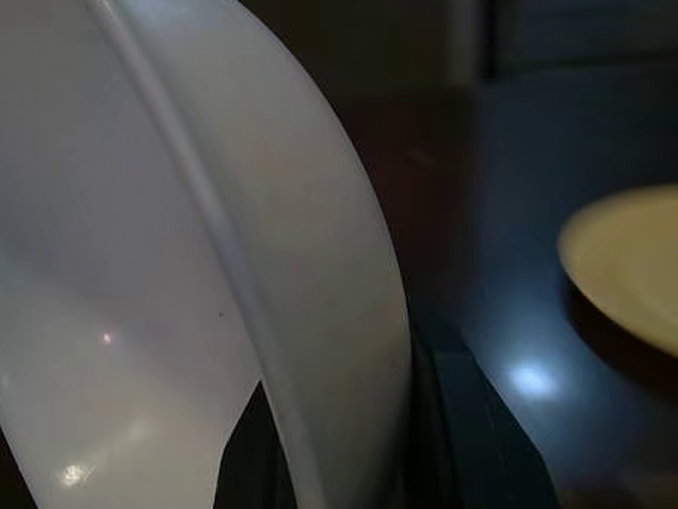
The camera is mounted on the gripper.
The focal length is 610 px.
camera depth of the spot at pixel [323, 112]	0.08 metres
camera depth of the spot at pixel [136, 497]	0.17 metres
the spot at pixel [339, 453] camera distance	0.07 metres
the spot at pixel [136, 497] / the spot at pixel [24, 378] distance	0.05 metres
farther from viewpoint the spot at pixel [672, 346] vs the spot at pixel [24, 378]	the spot at pixel [672, 346]
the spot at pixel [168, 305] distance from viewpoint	0.17 metres
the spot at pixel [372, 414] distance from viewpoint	0.07 metres
